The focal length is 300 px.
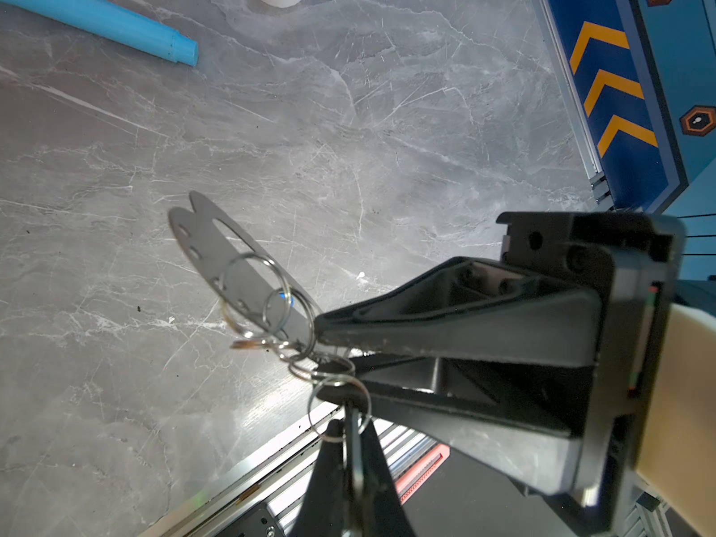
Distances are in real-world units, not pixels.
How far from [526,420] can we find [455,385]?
33 millimetres

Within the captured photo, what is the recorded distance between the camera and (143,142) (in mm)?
347

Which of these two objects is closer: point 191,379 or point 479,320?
point 479,320

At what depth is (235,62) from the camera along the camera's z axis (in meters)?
0.374

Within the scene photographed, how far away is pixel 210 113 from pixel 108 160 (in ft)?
0.412

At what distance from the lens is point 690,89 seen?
481 mm

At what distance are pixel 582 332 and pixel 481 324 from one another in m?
0.028

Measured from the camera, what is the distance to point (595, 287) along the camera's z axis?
0.297ft

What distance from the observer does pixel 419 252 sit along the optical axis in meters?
0.464

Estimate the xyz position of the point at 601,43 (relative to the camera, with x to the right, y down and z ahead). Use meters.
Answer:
(0.437, -0.377, 0.545)

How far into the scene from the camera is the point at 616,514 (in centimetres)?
10.3

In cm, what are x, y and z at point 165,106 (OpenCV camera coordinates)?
(-23.0, -18.1, 35.2)

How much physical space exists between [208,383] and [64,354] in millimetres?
155

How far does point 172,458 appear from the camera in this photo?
14.63 inches

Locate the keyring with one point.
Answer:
[206,242]

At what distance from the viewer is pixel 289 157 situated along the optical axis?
39.9cm

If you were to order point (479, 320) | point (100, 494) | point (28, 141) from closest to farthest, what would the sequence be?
1. point (479, 320)
2. point (28, 141)
3. point (100, 494)

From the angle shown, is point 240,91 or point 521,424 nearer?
point 521,424
